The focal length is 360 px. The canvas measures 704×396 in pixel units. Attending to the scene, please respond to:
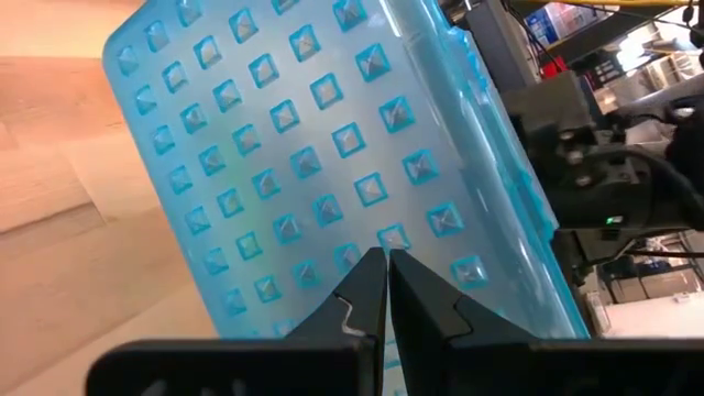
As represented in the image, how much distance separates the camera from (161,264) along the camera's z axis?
0.717 feet

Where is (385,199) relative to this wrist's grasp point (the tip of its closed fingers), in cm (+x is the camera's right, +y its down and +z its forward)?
(0.1, -2.0, 2.0)

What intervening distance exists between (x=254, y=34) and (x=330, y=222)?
0.260ft

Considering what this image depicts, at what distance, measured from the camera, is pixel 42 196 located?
187mm

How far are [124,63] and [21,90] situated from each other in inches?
3.79

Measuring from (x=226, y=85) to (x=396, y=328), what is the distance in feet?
0.38

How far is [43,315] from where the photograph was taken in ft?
0.55

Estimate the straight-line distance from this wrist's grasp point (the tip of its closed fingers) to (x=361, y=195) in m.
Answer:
0.03

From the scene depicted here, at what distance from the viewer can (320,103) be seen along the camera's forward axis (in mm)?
134

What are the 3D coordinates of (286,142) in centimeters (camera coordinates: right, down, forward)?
(-2.7, -2.3, 14.0)

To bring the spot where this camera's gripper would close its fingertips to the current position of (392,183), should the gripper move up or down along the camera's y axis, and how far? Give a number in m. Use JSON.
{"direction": "up", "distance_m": 0.026}

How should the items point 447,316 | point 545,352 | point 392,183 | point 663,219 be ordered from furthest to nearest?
point 663,219, point 392,183, point 447,316, point 545,352

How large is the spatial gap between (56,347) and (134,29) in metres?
0.15

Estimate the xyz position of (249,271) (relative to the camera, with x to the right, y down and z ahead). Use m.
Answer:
(-0.046, 0.030, 0.153)

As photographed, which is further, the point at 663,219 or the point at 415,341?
the point at 663,219

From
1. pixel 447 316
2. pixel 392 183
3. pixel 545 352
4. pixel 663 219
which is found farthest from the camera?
pixel 663 219

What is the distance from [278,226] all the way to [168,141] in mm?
65

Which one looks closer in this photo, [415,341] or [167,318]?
[415,341]

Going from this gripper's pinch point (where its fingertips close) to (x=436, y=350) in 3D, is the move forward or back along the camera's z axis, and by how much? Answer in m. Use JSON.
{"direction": "back", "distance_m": 0.047}

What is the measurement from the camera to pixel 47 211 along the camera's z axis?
0.608 feet

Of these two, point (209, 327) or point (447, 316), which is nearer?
point (447, 316)

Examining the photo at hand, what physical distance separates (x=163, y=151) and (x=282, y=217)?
0.07 m

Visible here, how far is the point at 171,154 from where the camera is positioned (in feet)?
0.52

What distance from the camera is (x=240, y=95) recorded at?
144 mm

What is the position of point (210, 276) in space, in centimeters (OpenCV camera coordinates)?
(-6.6, 3.4, 16.1)

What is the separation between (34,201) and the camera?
18.3 cm

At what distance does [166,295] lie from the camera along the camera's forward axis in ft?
0.70
